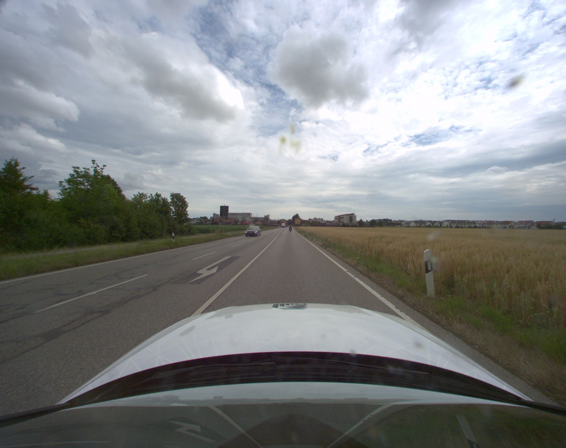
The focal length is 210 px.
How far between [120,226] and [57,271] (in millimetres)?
14130

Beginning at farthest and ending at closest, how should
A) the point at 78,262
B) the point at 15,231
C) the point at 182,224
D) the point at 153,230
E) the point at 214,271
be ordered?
the point at 182,224 > the point at 153,230 > the point at 15,231 > the point at 78,262 > the point at 214,271

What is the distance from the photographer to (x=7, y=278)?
637 cm

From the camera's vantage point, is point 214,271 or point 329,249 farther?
point 329,249

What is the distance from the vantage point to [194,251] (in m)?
13.1

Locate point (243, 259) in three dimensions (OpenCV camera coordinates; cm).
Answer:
(-201, 167, 972)

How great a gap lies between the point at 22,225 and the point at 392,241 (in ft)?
71.3

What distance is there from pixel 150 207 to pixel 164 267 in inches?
941

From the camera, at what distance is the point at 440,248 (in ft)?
23.3

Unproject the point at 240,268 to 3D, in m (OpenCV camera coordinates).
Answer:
(-1.67, 1.64, 7.68)

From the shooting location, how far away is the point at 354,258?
928 cm

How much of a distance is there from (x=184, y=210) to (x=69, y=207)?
14.7m

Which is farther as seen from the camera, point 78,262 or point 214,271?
point 78,262

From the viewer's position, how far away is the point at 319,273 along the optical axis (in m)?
6.81

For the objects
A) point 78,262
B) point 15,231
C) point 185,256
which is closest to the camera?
point 78,262

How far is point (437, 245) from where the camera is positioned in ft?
24.2

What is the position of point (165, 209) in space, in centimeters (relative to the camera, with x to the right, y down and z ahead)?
(-1661, -172, 2903)

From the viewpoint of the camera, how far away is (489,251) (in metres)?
5.63

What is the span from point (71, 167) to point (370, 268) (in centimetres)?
2440

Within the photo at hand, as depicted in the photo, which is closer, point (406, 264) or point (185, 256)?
point (406, 264)

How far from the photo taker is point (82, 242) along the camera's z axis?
16435mm

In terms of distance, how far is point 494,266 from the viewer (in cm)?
469

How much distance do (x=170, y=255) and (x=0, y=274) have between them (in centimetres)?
564
